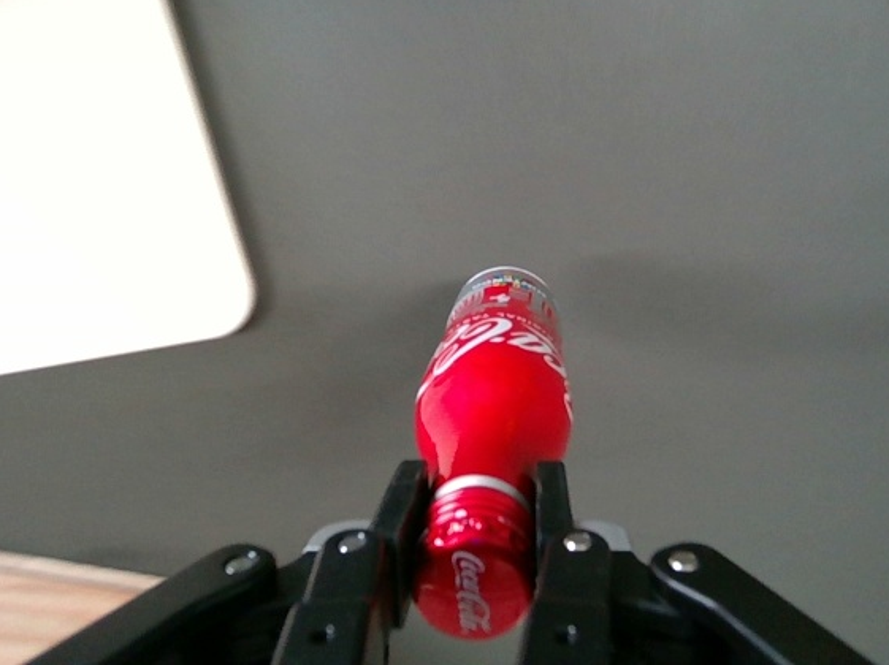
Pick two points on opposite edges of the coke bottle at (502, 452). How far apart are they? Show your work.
True span ≈ 3.8 cm
Edges: (420, 452), (562, 453)
Apparent span = √((562 - 420)² + (453 - 452)²) = 142 px
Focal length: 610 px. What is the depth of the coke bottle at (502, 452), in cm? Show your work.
Depth = focal length · true span / apparent span = 610 · 3.8 / 142 = 16.3 cm
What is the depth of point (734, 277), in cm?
38.8
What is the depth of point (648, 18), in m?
0.350
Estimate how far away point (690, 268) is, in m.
0.387
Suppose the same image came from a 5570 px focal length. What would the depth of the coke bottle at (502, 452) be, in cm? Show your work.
Depth = focal length · true span / apparent span = 5570 · 3.8 / 142 = 149.1 cm
